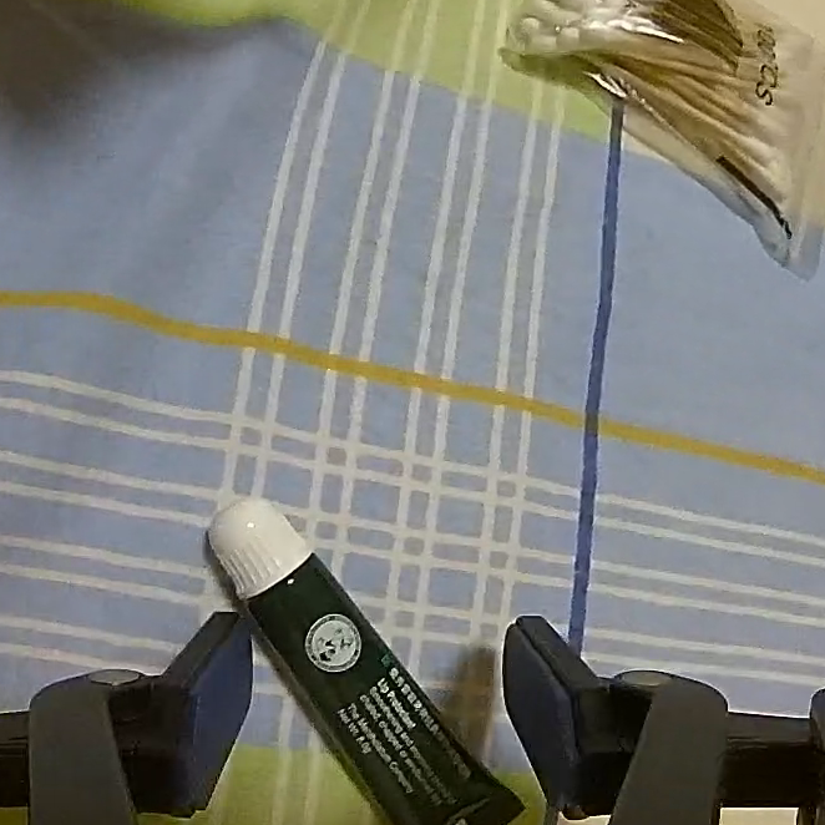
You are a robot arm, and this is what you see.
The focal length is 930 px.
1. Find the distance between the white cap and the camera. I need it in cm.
Approximately 15.0 centimeters.
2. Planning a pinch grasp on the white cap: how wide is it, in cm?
Close to 1.4 centimeters.
